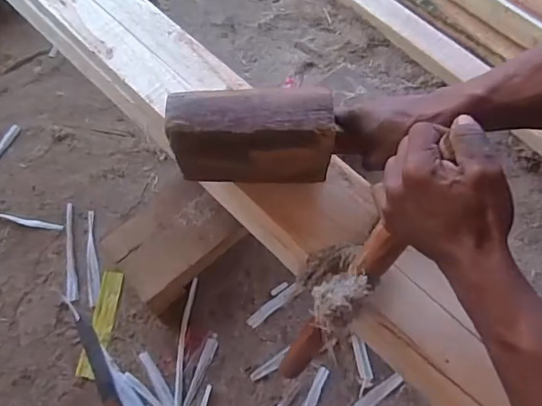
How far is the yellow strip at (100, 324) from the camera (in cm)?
77.5
